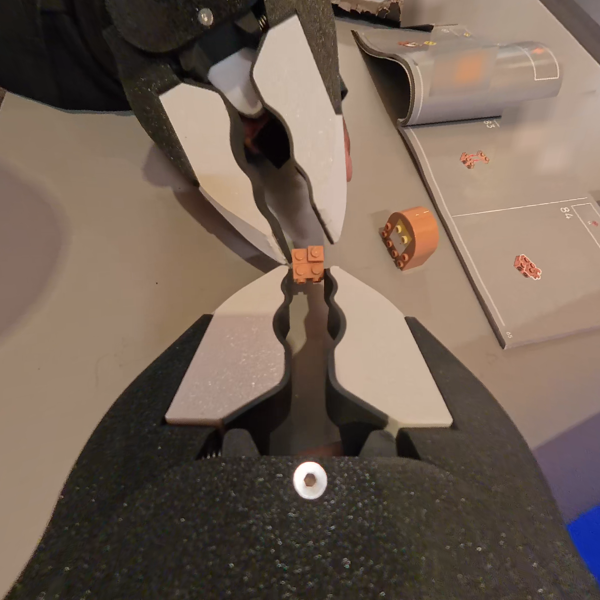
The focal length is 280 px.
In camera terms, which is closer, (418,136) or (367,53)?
(418,136)

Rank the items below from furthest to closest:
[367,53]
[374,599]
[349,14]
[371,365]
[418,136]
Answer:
[349,14] → [367,53] → [418,136] → [371,365] → [374,599]

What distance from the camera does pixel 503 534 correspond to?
0.145 ft

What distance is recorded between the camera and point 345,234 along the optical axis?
189 millimetres

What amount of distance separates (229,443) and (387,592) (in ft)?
0.12

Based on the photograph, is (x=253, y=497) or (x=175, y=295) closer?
(x=253, y=497)

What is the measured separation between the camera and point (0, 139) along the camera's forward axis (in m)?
0.21

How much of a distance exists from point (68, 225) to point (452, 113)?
0.29m

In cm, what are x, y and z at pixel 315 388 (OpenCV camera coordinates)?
(0.9, 4.8, 15.2)

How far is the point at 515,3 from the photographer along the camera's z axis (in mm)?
312

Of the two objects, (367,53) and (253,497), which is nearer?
(253,497)

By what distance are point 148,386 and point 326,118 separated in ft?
0.39

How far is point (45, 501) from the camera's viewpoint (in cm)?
13.2

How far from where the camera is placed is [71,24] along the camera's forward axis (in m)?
0.18

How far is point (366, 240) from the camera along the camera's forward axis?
18.7cm

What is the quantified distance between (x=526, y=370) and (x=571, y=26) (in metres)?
0.43

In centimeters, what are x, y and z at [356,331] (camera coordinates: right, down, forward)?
(1.8, 1.0, 8.9)

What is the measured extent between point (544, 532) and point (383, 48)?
1.107 feet

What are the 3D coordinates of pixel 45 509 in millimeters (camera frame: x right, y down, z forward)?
(-113, 92, 131)

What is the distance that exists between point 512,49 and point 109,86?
316mm

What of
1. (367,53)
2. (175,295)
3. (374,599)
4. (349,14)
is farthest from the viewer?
(349,14)

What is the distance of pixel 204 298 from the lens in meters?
0.17

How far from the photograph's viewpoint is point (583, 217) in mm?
196
